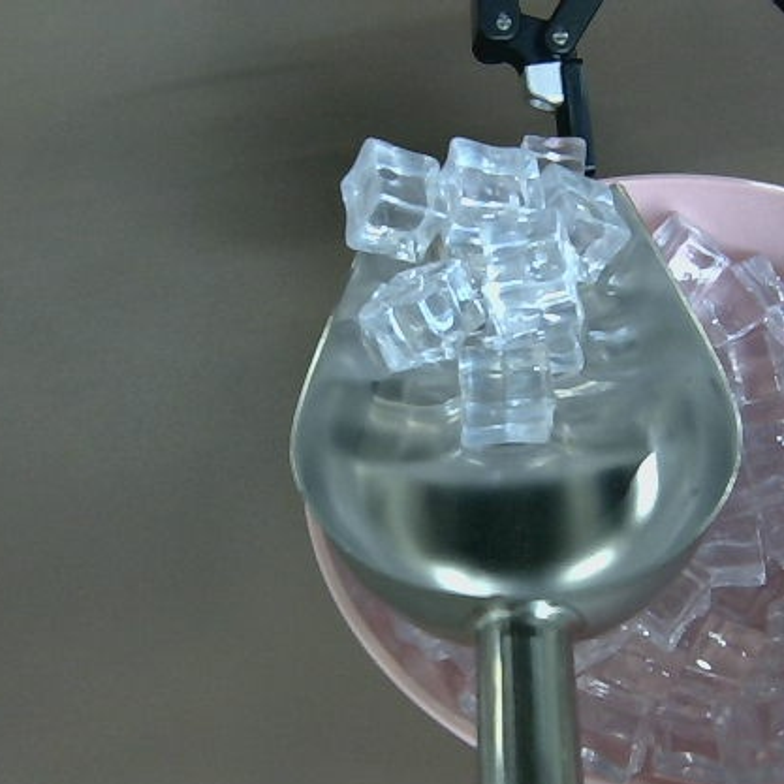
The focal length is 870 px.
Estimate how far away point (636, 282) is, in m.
0.181
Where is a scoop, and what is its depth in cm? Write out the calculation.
Position in the image: (516, 549)
Edges: (401, 610), (737, 455)
Span in pixels = √((737 − 401)² + (610 − 455)²) = 370 px
Actual span ≈ 6.9 cm
Depth = focal length × actual span / span in pixels = 870 × 6.9 / 370 = 16.2 cm
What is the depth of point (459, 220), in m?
0.190
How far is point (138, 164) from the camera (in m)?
0.459
